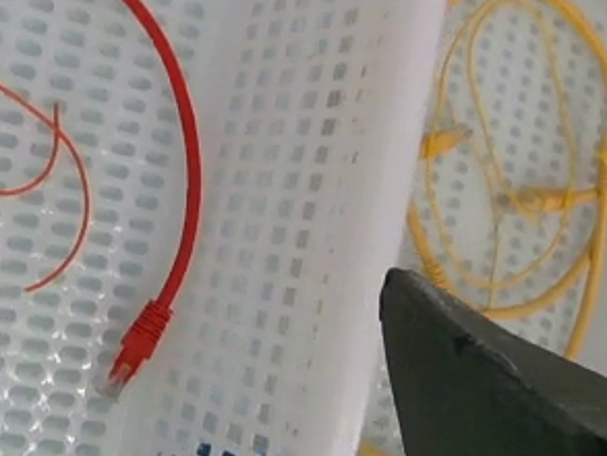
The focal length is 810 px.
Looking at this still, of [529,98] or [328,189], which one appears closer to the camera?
[328,189]

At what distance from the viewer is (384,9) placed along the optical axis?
0.933 feet

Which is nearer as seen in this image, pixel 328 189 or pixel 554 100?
pixel 328 189

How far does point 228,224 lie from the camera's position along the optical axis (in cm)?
31.5

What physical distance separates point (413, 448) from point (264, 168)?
18.4 cm

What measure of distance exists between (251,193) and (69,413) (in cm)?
11.5

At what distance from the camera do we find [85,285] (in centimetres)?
31.9

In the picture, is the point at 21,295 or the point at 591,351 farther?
the point at 591,351

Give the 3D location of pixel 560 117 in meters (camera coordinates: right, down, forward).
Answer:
(0.137, -0.060, 0.457)

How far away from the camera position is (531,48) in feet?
1.463

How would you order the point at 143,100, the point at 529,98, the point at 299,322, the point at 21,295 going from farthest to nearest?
the point at 529,98, the point at 143,100, the point at 21,295, the point at 299,322

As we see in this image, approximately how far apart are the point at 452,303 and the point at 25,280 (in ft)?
0.729

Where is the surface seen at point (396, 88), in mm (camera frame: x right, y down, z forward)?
(30, -47, 274)

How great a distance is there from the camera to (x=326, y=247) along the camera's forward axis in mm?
276

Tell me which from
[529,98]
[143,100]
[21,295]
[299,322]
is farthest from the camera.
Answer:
[529,98]

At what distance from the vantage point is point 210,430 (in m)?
0.291

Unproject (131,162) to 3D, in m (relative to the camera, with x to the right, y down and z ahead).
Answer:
(-0.071, -0.027, 0.327)

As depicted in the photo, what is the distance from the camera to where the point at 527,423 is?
0.092 metres

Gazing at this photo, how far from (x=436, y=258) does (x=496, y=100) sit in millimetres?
90

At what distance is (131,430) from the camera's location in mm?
325

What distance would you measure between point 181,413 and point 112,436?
43 mm

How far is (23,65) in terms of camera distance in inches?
11.90

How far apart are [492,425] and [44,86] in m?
0.253
